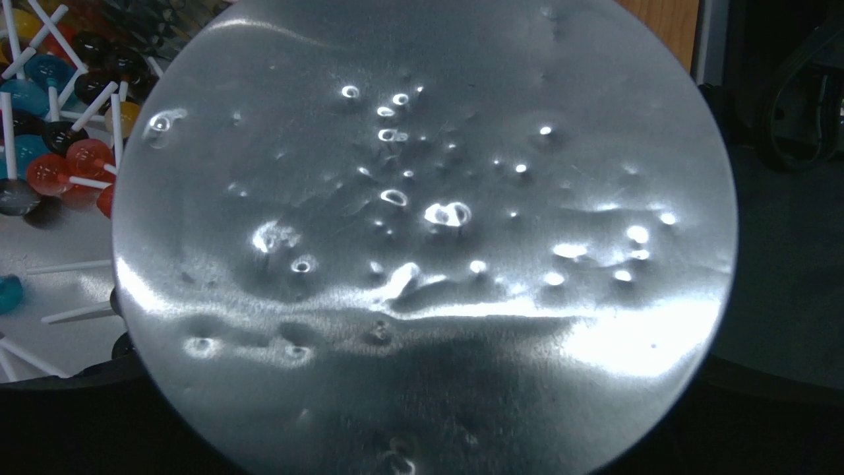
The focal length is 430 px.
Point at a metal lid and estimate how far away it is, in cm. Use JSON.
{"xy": [426, 200], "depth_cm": 5.9}
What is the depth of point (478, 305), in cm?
5.5
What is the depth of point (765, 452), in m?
0.055
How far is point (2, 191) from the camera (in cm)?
15.0
